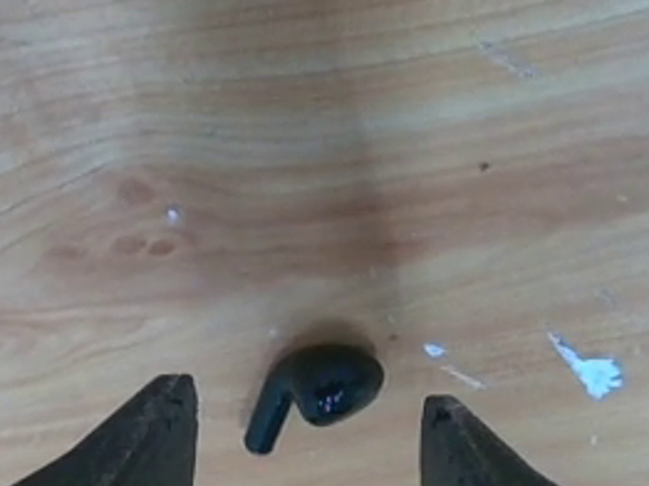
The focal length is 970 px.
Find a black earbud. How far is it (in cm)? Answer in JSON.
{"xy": [315, 390], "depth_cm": 16.8}
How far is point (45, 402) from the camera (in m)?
0.188
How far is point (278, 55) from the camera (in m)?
0.139
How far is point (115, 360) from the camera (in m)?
0.180
